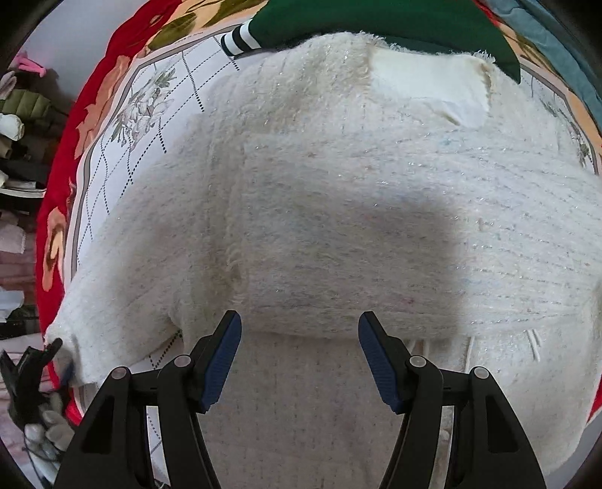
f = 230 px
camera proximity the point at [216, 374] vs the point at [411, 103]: The point at [216, 374]
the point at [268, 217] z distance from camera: 13.7 cm
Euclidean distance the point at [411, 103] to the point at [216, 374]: 22.3 cm
